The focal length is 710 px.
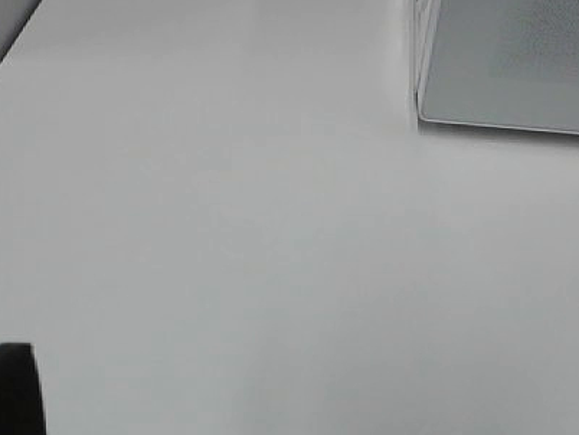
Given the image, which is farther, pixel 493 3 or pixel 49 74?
pixel 49 74

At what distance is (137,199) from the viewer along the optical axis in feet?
1.587

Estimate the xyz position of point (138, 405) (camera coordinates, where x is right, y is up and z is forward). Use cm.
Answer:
(-7.9, -9.9, 38.4)

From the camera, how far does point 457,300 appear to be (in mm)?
426

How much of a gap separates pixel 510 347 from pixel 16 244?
0.308m

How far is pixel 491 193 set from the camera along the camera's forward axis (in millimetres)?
484

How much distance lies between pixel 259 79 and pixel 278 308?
8.72 inches

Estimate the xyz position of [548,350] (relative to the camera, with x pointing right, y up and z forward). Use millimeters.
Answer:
(148, -76, 402)

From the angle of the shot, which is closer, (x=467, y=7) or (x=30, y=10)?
(x=467, y=7)

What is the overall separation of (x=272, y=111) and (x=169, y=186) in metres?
0.105

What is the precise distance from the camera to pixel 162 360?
1.318 feet

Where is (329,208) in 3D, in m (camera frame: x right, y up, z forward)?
(0.027, 0.006, 0.477)

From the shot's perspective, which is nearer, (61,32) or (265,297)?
(265,297)

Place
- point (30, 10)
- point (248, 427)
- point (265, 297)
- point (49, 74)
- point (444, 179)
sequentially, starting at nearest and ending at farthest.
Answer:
1. point (248, 427)
2. point (265, 297)
3. point (444, 179)
4. point (49, 74)
5. point (30, 10)

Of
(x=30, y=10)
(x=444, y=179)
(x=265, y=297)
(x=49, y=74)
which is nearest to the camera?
(x=265, y=297)

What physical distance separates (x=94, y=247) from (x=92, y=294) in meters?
0.037

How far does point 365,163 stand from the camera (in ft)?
1.661

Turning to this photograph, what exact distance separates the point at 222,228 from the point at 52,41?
25.7 centimetres

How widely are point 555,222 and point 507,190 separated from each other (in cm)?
3.9

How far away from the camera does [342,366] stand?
397mm

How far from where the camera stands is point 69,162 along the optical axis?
509 millimetres

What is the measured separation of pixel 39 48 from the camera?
1.962 feet

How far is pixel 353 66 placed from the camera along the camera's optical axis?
1.907ft
